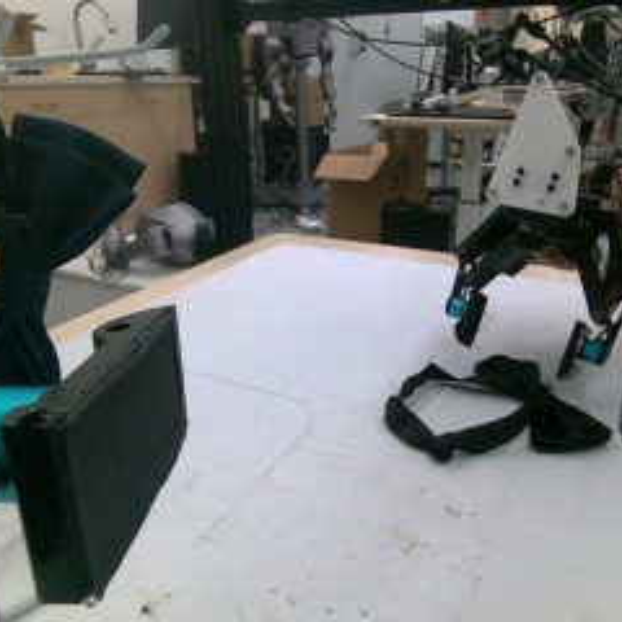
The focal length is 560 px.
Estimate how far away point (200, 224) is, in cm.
253.3
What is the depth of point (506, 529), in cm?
26.9
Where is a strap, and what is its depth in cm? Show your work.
Position in the image: (566, 431)
Edges: (384, 417), (560, 401)
Size in pixels = √((560 − 384)² + (417 − 401)²) = 177 px
Physical size ≈ 10.9 cm
Depth = focal length × physical size ÷ size in pixels = 560 × 10.9 ÷ 177 = 34.5 cm
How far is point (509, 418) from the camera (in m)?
0.33
